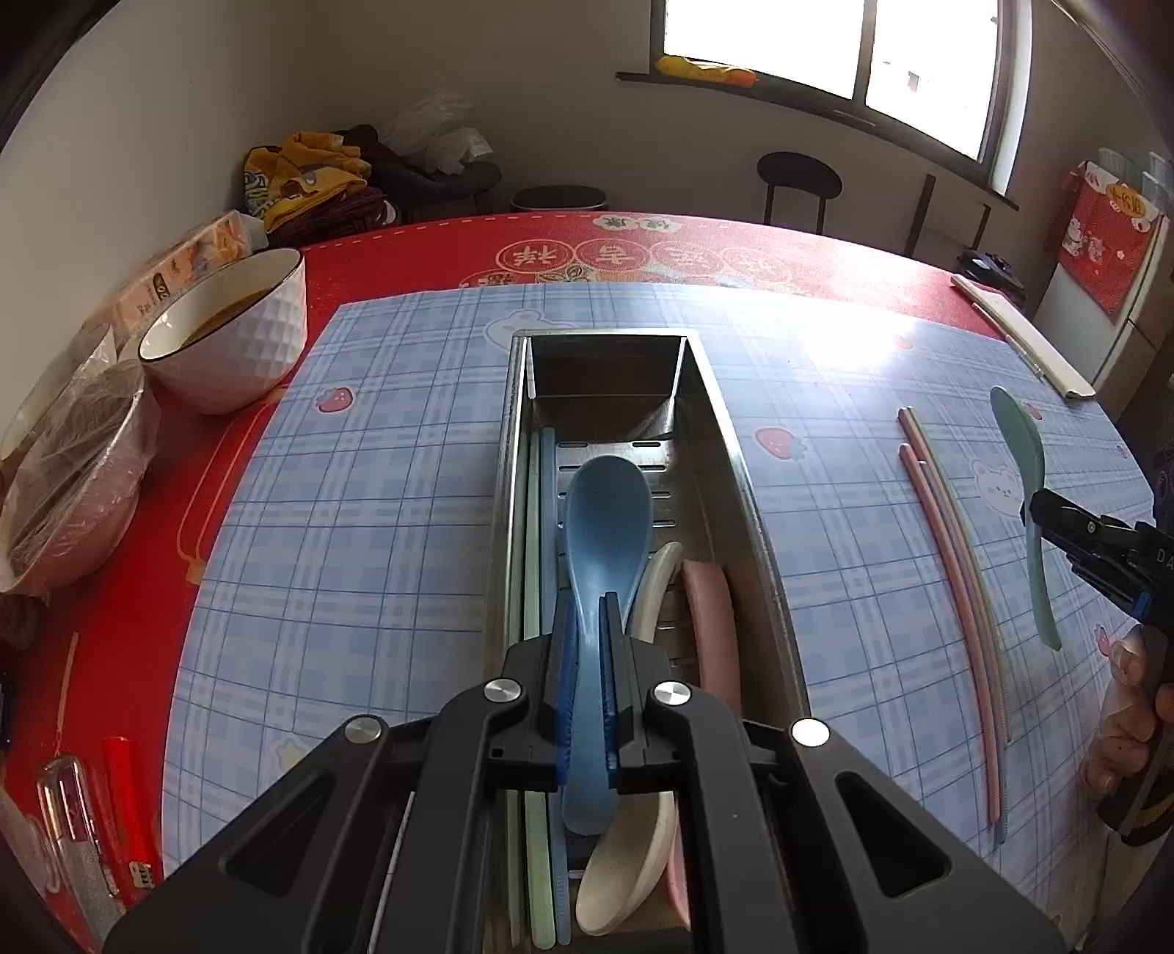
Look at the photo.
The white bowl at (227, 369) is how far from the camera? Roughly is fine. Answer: 216 mm
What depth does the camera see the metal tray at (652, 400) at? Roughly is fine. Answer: 249 mm
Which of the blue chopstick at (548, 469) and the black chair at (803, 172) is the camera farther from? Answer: The black chair
